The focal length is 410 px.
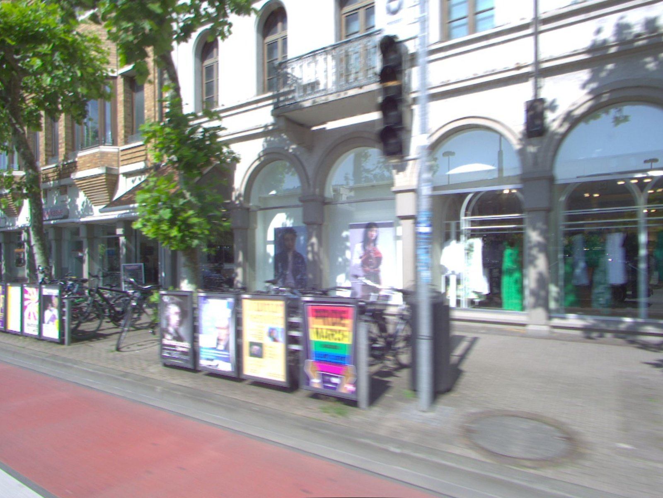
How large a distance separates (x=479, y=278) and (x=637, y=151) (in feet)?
11.3

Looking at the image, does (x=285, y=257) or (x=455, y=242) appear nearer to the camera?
(x=455, y=242)

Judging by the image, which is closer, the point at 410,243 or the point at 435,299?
the point at 435,299

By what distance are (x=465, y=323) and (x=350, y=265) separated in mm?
3211

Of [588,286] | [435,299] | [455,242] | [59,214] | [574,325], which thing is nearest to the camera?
[435,299]

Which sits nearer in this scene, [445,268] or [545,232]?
[545,232]

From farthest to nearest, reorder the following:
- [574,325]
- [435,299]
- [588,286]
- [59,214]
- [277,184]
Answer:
[59,214] → [277,184] → [588,286] → [574,325] → [435,299]

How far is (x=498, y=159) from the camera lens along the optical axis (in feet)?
26.0

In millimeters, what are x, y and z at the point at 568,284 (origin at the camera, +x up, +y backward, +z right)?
(-646, -7613, 4570)

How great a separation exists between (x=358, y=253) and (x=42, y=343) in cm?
644

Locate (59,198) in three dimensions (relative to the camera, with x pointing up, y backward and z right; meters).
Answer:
(1.95, -17.17, -11.02)

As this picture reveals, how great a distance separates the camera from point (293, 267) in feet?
36.4

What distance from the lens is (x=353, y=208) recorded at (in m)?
10.3

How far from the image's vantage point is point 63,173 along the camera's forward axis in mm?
16847

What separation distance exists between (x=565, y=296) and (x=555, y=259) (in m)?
0.82

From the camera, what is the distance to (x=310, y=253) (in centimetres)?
980

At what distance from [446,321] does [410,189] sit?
4608 mm

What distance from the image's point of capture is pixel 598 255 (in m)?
7.27

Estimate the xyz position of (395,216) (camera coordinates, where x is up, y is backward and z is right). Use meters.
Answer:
(0.74, -9.63, 1.54)

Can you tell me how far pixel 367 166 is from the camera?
958 centimetres

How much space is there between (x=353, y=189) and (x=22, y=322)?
7.32m

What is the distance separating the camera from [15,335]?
328 inches

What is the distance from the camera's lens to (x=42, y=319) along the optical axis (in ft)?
24.8
